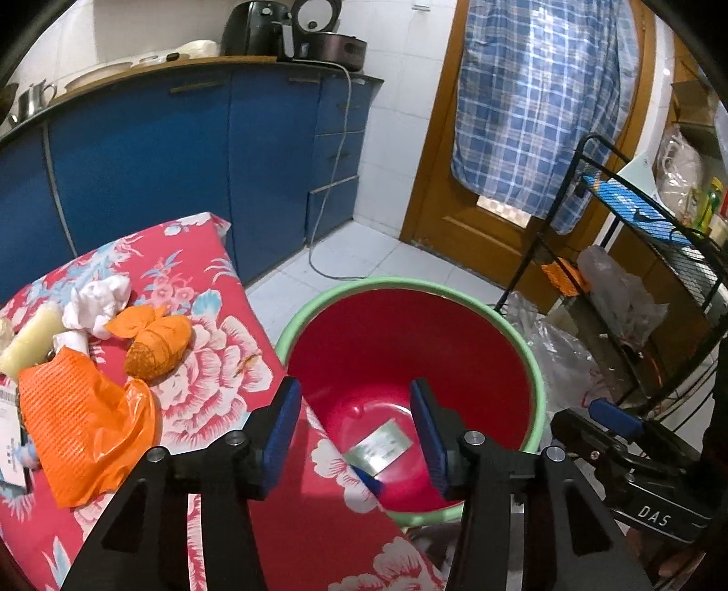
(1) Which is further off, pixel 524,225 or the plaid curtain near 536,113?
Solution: Pixel 524,225
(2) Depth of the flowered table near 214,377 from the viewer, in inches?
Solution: Roughly 7 inches
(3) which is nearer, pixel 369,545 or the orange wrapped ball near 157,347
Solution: Pixel 369,545
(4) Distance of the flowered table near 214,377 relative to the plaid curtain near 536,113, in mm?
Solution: Roughly 1263 millimetres
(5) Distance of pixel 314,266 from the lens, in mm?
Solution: Roughly 1159 millimetres
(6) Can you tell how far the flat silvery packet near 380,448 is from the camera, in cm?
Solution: Roughly 39 centimetres
